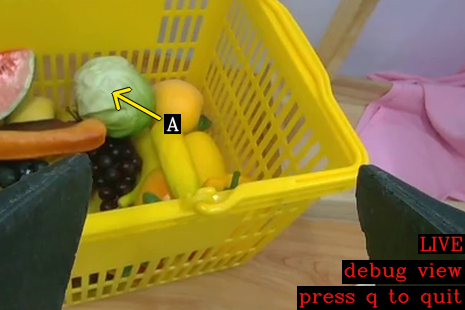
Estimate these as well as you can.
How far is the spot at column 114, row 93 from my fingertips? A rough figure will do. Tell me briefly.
37 centimeters from the fingertips.
